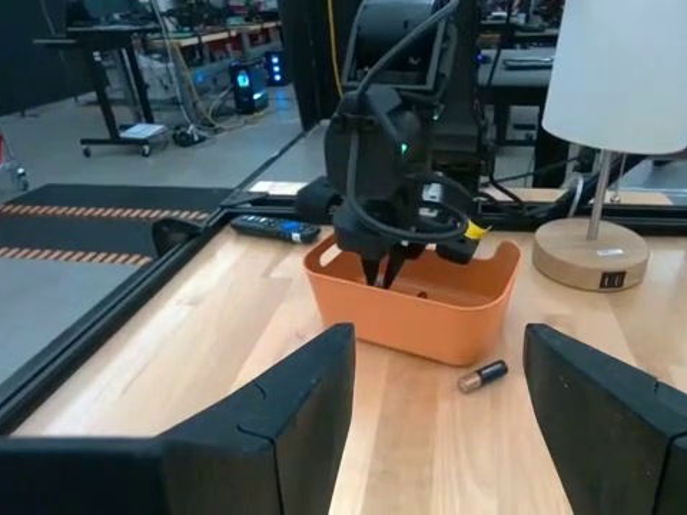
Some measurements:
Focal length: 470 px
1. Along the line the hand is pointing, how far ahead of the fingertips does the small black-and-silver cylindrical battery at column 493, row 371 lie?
10.1 in forward.
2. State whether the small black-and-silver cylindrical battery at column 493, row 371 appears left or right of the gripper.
Right for the small black-and-silver cylindrical battery at column 493, row 371.
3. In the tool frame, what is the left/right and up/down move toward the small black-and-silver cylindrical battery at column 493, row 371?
It's 2.6 in right and 6.9 in down in the gripper's frame.
